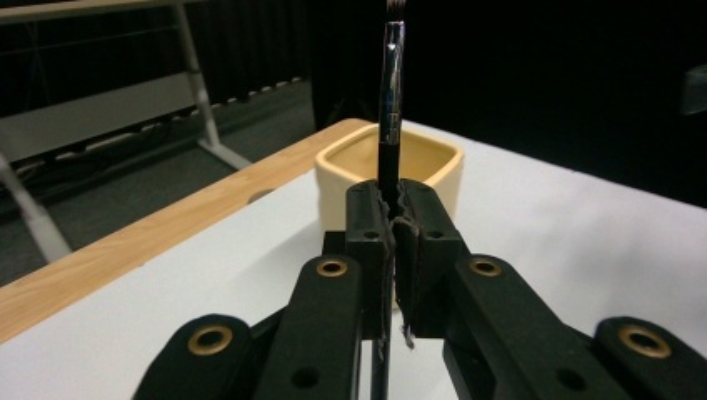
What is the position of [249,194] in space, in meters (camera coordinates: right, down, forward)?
(-0.127, -0.008, 0.442)

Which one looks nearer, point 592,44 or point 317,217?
point 317,217

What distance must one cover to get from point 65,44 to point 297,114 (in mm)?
1115

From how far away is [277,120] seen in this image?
6.925 feet

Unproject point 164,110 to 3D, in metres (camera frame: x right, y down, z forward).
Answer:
(-0.831, -0.394, 1.580)

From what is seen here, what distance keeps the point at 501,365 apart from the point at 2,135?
1.698 meters

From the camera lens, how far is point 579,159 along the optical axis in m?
0.714

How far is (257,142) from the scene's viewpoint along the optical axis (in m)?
1.895

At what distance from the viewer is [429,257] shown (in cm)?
7.4

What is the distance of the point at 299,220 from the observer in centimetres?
36.6

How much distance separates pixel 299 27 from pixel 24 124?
1683 mm

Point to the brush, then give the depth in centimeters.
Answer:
(391, 100), 8.8 centimeters

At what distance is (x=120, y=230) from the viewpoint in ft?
1.277

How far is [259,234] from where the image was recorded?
351 millimetres

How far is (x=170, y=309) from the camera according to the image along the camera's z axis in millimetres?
280

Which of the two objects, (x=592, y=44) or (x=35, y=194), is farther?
(x=35, y=194)

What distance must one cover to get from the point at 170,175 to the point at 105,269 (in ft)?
4.733

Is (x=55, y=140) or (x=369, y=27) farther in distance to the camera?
(x=55, y=140)

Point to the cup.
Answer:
(437, 165)
